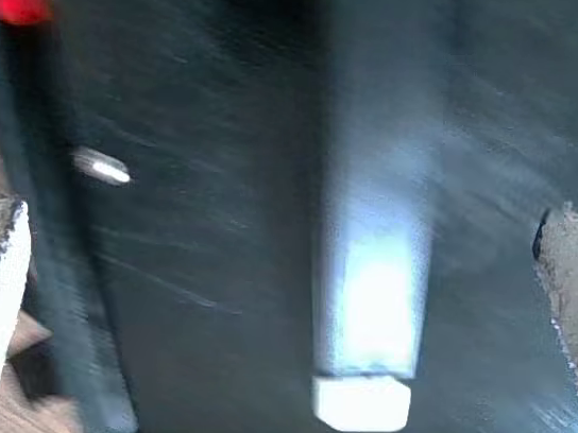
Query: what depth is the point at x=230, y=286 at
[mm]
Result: Estimated at 246 mm.
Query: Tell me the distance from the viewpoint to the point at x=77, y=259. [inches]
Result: I'd say 9.5 in.
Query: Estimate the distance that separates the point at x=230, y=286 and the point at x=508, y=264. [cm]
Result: That's roughly 9.9 cm.
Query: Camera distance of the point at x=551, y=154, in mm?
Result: Depth: 233 mm.
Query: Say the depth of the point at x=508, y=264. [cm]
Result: It's roughly 24.9 cm from the lens.
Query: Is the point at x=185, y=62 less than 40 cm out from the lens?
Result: yes
